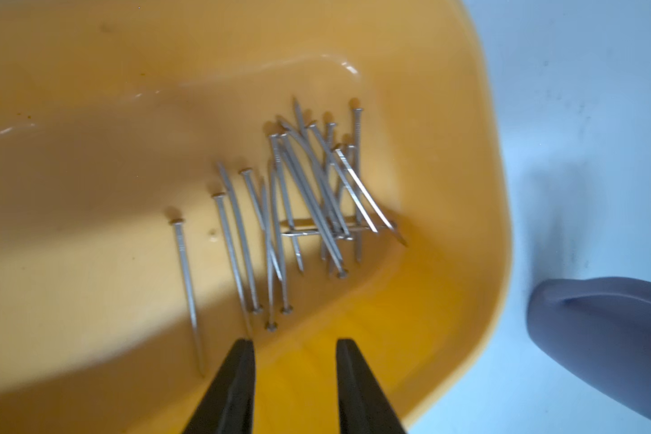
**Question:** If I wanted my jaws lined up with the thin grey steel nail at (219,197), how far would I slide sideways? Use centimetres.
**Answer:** Left by 4 cm

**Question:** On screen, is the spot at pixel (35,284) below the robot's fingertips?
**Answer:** No

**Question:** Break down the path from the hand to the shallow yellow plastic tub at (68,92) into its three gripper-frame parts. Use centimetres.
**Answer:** Left by 8 cm, up by 7 cm and forward by 5 cm

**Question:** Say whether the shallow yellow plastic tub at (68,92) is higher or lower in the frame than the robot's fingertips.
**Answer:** Higher

